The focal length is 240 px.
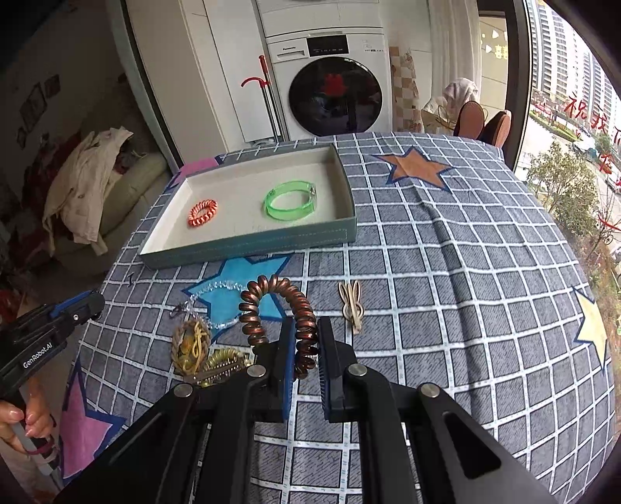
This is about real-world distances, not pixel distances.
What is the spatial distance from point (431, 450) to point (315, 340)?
0.082m

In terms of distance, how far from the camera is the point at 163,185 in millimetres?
1041

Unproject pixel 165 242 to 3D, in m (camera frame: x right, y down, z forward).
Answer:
(-0.218, -0.035, 0.331)

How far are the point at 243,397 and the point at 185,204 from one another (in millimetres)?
420

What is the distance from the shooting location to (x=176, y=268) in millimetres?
292

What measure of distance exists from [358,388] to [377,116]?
1383 millimetres

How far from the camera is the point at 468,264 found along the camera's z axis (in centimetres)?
21.2

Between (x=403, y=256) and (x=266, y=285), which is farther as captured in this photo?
(x=403, y=256)

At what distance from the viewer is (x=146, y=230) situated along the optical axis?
37.8cm

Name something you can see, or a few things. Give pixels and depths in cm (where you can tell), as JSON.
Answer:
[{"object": "clear bead bracelet", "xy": [217, 306]}, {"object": "green bangle", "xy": [289, 201]}, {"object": "beige hair clip", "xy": [351, 304], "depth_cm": 21.3}, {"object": "orange coil hair tie", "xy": [202, 212]}, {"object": "checked star cloth", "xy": [446, 271], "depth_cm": 21.8}, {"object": "teal tray", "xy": [248, 244], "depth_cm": 26.3}]

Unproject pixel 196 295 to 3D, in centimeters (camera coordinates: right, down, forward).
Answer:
(-12.4, 3.5, 25.4)

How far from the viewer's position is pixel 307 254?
265 mm

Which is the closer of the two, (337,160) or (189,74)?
(337,160)

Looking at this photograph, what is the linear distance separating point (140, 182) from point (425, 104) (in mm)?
1581

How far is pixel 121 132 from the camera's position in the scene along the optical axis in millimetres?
820

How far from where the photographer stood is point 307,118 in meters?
1.124

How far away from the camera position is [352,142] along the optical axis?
17.29 inches

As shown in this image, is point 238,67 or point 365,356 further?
point 238,67
